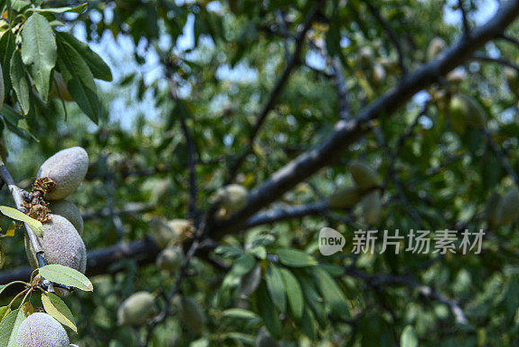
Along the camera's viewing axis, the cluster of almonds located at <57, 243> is 41 centimetres out.
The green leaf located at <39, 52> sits 47 centimetres from the camera.
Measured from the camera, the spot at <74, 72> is 51 centimetres away.
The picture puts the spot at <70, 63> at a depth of 51 centimetres.
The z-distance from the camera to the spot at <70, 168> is 44 centimetres.
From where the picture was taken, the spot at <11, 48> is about 49 centimetres away.
